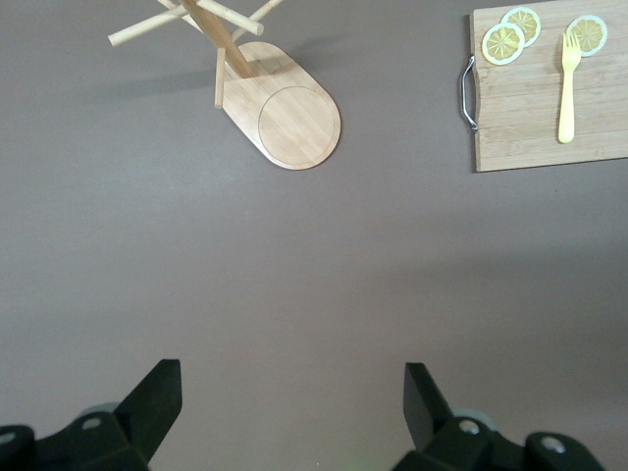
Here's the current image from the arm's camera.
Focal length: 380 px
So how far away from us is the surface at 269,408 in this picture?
26.3 inches

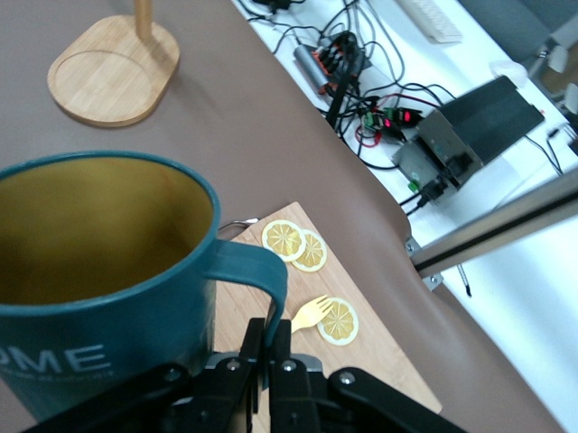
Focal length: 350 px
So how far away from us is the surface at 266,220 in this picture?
18.4 inches

